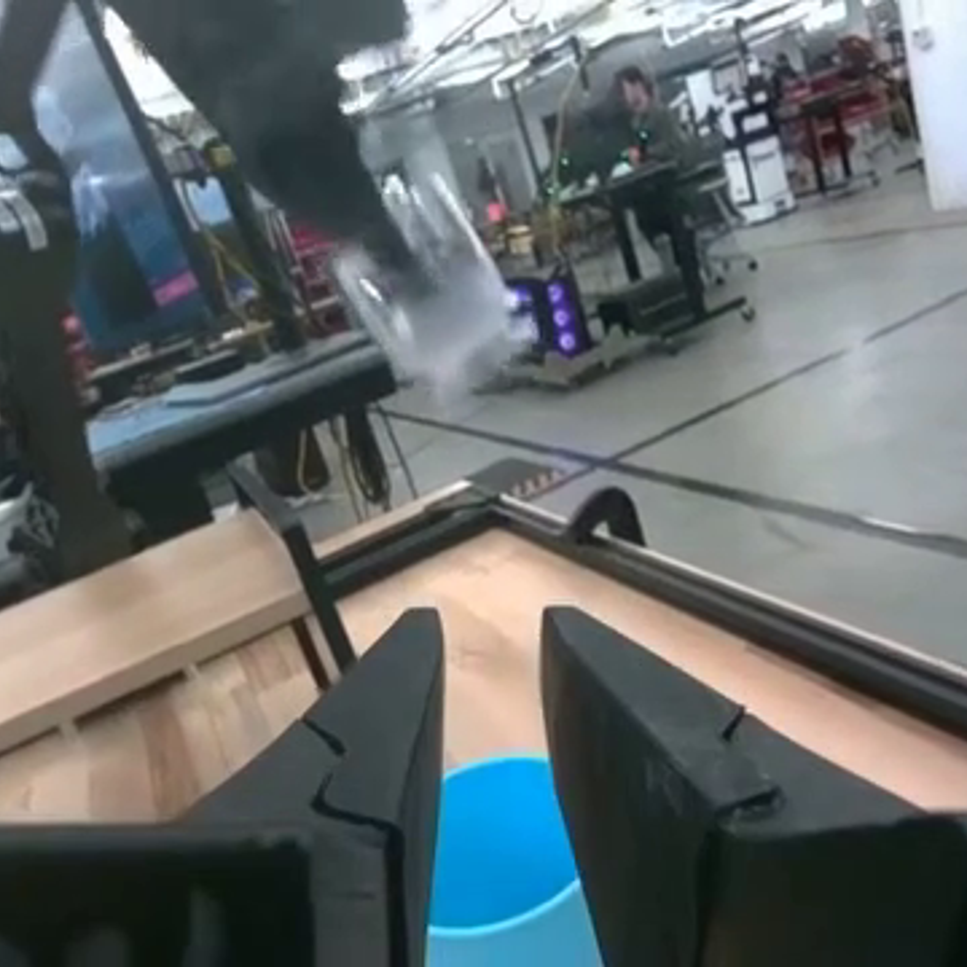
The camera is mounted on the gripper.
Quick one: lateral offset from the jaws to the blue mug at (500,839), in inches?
1.0 in to the right, roughly.
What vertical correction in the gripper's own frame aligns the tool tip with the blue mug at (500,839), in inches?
You'd move 7.4 in down.
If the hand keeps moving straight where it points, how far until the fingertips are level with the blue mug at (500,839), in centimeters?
The blue mug at (500,839) is 16.8 cm ahead.
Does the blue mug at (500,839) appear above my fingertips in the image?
No.
